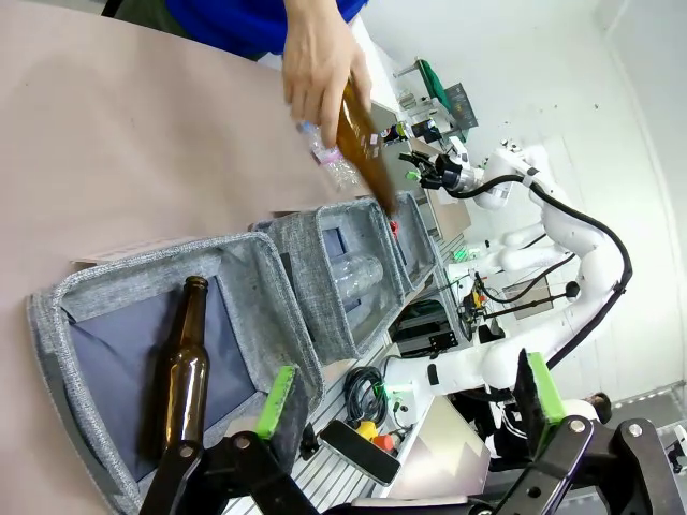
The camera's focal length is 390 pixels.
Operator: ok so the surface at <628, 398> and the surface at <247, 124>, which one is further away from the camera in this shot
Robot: surface at <628, 398>
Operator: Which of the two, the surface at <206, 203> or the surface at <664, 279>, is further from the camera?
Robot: surface at <664, 279>
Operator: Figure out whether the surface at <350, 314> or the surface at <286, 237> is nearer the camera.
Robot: surface at <286, 237>
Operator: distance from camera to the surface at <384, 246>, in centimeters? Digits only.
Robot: 75.9
